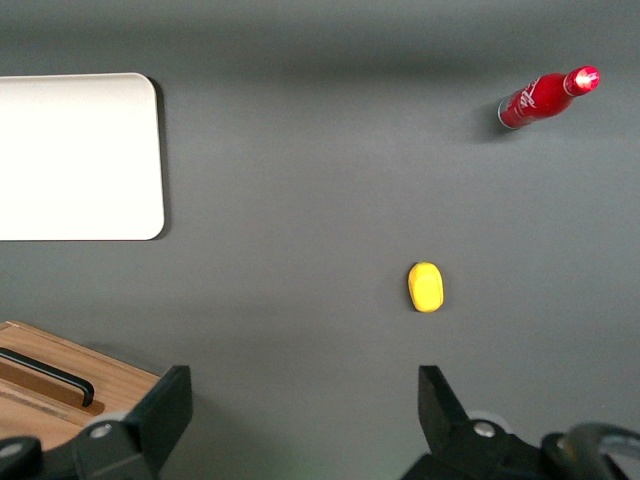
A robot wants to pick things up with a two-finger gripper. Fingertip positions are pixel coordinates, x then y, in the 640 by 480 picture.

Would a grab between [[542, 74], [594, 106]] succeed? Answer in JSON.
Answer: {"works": true}

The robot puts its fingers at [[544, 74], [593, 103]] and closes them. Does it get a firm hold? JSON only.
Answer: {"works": true}

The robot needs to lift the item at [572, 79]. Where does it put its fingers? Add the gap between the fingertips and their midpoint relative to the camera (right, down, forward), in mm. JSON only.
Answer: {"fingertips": [[557, 68], [572, 111]], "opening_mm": 51, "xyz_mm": [274, -172, 435]}

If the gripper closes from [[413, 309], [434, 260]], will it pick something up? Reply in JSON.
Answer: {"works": true}

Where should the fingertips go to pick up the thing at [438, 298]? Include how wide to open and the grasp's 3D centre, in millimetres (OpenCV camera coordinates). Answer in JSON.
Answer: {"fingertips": [[402, 287], [445, 282]], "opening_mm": 68, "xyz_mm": [158, 71, 614]}

